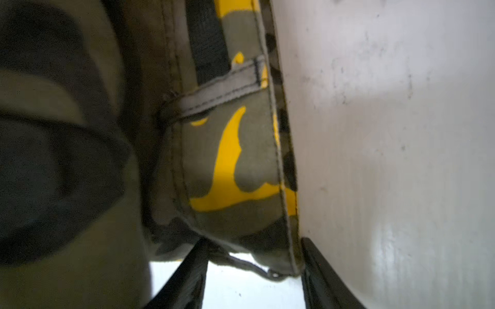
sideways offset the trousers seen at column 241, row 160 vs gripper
Left 0.4 centimetres.

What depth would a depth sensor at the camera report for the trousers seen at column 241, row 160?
About 8.0 centimetres.

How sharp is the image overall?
soft and blurry in places

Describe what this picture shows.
Dark gripper tips are at the edge of a camouflage-patterned cloth item in grey, olive, black and yellow, with a plain pale surface beside it.

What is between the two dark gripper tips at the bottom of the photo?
the edge of the patterned fabric

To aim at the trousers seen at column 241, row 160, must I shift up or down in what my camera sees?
Up.

